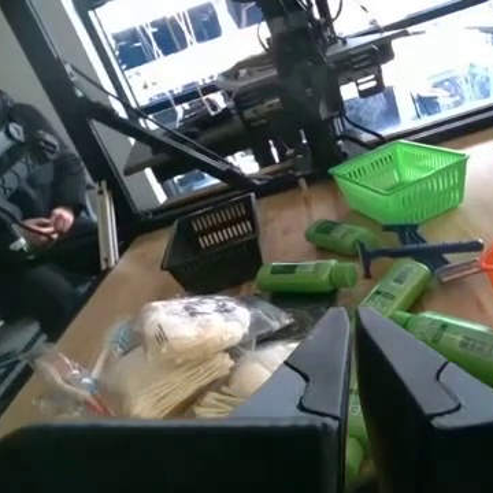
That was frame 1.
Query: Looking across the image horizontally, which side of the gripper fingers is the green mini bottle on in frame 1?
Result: right
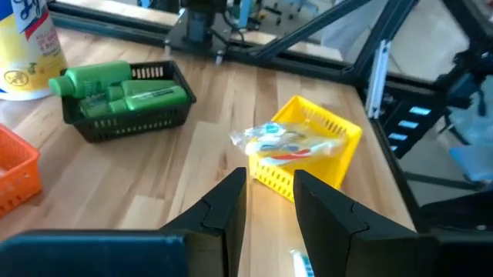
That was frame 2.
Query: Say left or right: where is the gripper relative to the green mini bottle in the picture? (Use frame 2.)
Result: right
